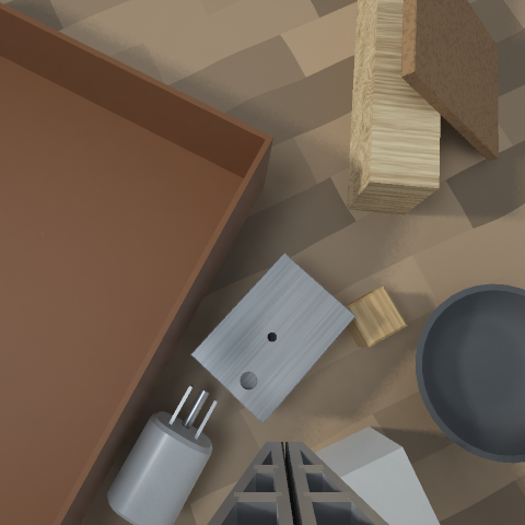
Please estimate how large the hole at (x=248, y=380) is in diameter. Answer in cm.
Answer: 0.8
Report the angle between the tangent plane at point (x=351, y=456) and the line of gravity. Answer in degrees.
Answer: 0
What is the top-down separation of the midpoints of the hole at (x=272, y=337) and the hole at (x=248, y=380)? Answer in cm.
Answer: 2.1
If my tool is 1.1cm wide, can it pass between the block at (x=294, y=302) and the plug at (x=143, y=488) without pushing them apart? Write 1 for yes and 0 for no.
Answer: 0
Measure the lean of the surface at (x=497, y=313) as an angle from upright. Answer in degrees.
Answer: 46
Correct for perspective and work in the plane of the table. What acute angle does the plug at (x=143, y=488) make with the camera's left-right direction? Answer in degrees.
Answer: 61
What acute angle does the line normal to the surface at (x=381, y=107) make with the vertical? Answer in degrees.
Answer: 0
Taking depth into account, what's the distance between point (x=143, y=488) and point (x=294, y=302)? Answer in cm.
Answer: 9.9
